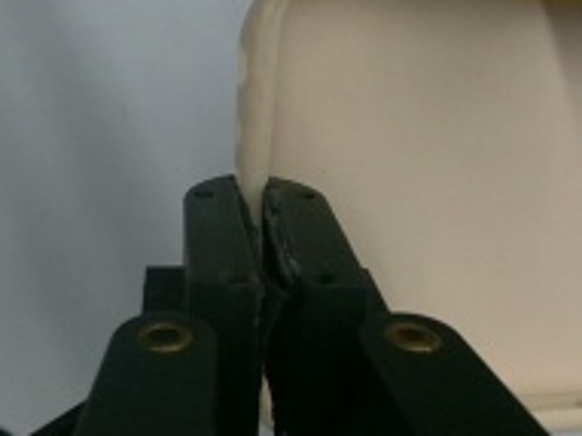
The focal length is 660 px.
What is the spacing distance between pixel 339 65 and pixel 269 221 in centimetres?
2.4

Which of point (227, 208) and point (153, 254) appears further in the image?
point (153, 254)

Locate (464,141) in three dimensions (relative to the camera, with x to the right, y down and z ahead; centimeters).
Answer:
(2.4, -1.1, 10.0)

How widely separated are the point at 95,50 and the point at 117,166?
0.042 m

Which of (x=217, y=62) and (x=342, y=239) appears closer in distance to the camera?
(x=342, y=239)

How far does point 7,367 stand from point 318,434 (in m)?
0.130

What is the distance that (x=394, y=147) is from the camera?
0.097 meters

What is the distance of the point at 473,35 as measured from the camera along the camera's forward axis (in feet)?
0.315

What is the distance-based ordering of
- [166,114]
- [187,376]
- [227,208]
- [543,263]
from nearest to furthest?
[187,376] → [227,208] → [543,263] → [166,114]

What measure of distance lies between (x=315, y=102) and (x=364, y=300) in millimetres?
32

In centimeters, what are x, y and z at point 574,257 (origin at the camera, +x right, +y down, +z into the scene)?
(4.3, 0.6, 11.1)

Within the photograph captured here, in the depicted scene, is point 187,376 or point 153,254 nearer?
point 187,376

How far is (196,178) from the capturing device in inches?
8.74

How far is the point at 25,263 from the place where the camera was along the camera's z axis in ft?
0.611

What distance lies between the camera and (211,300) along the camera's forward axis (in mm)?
72

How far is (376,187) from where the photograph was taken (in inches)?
3.83

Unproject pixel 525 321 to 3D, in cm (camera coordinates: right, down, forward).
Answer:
(3.6, 1.6, 11.0)

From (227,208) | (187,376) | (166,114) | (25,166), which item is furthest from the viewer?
(166,114)

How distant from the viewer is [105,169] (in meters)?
0.206

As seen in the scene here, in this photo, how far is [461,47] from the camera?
96mm

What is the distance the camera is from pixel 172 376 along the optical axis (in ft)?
0.202

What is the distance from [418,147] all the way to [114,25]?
0.157 meters

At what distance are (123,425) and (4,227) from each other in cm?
14.9
